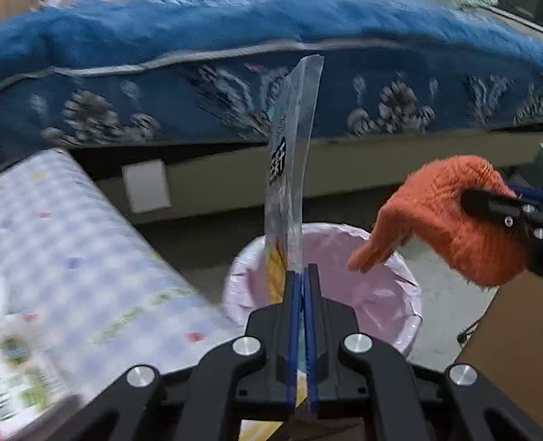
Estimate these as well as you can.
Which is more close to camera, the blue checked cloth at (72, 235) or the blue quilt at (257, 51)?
The blue checked cloth is in front.
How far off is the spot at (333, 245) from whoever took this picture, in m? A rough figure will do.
About 0.55 metres.
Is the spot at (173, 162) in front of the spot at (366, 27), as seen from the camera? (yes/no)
no
